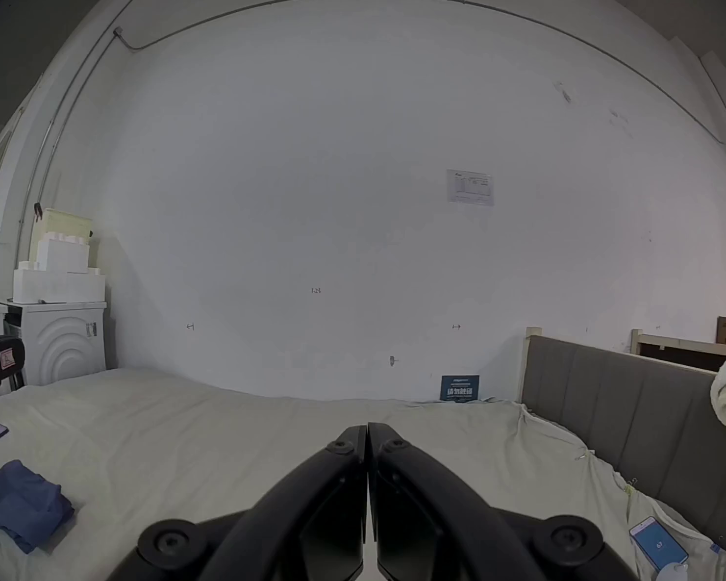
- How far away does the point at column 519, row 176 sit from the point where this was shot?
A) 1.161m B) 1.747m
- A
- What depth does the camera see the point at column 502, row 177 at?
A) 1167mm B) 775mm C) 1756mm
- A
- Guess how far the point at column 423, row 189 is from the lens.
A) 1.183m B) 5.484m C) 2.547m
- A
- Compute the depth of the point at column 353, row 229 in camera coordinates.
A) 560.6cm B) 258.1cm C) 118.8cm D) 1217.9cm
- C
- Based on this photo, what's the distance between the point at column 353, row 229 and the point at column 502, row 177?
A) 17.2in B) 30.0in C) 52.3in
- B
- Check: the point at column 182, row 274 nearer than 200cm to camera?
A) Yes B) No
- A
